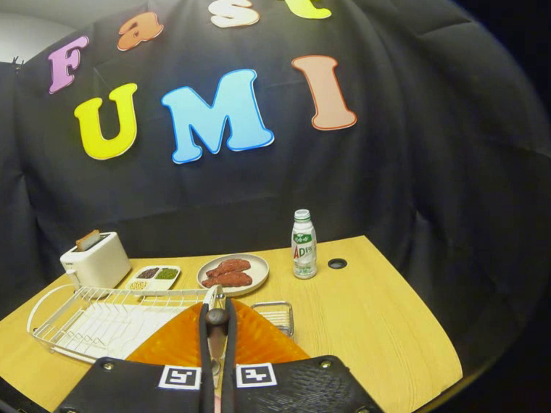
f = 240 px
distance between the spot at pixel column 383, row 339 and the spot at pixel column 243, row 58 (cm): 91.9
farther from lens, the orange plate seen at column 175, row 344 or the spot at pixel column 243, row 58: spot at pixel column 243, row 58
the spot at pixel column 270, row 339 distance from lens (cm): 9.3
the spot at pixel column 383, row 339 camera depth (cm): 33.3
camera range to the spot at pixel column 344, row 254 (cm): 68.3
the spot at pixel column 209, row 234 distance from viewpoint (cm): 77.0
